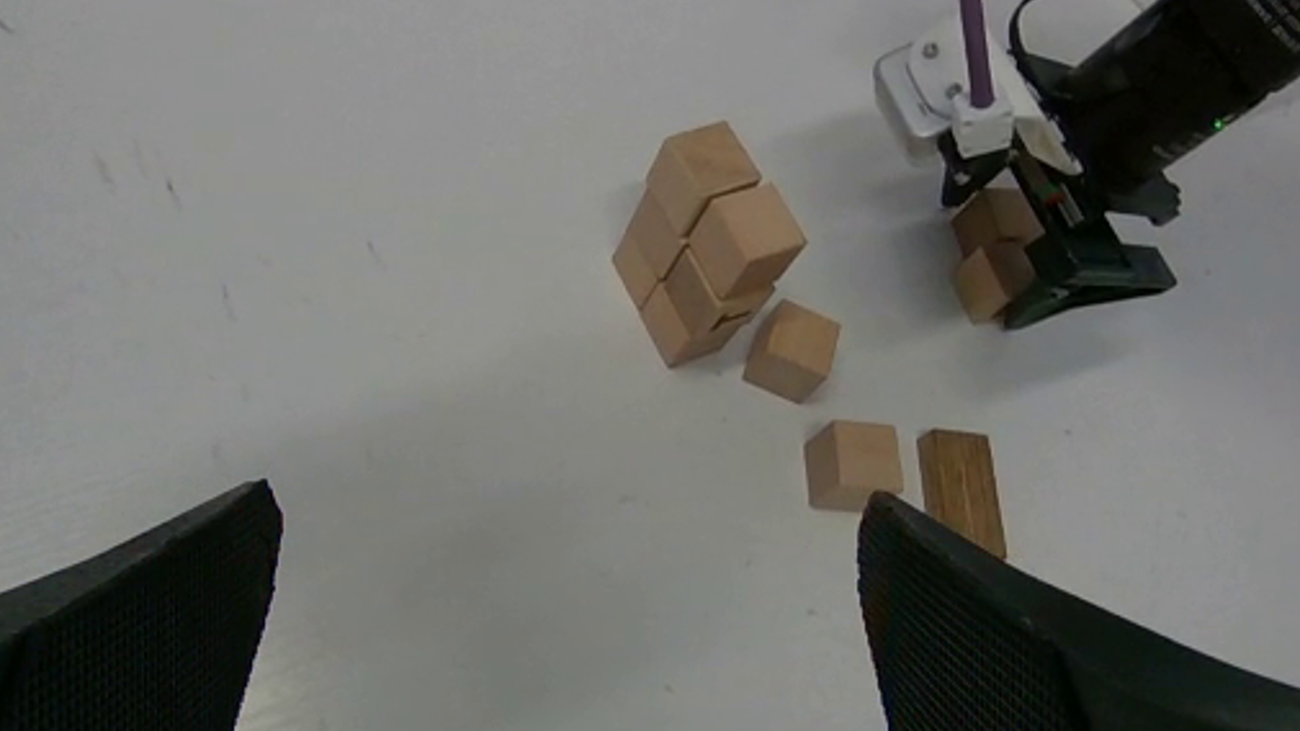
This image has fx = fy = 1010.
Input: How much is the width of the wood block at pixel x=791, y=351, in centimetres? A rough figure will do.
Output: 4
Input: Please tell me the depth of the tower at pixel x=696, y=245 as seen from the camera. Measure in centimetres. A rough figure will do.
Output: 40
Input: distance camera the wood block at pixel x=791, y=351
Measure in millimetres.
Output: 439
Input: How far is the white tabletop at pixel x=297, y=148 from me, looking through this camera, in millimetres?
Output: 451
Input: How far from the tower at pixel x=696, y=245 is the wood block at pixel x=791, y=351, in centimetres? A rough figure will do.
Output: 7
